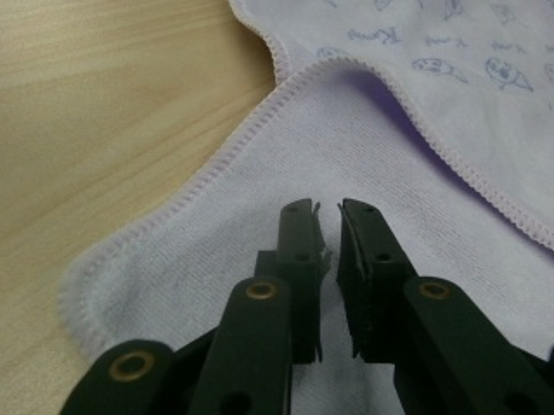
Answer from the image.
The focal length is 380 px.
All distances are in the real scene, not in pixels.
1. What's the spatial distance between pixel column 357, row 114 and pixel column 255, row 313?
approx. 10.8 cm
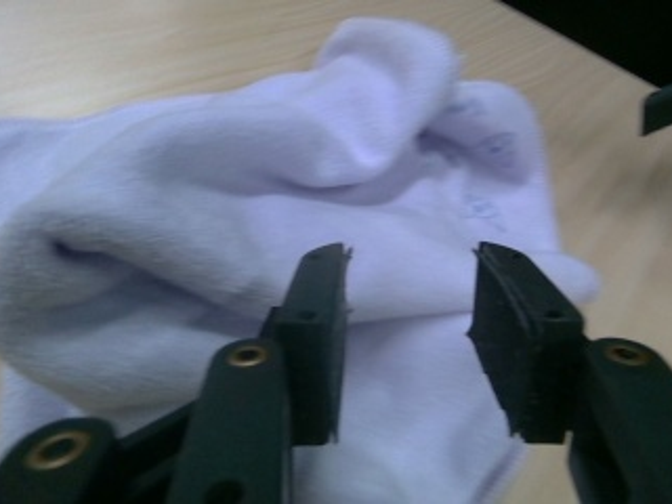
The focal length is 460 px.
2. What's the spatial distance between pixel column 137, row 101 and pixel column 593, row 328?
approx. 26.8 cm
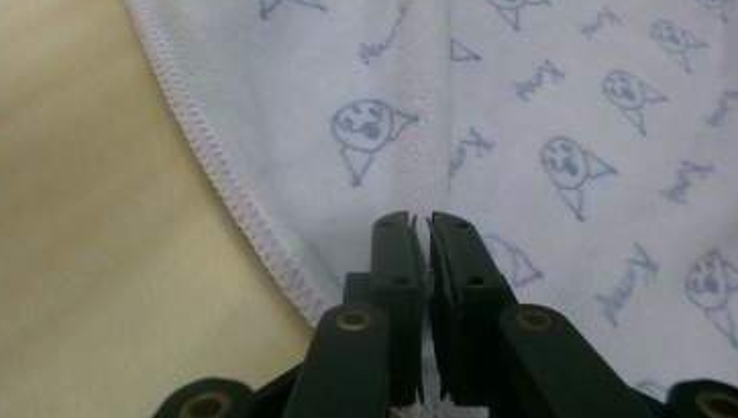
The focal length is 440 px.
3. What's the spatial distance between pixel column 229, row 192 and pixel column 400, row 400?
approx. 5.6 cm
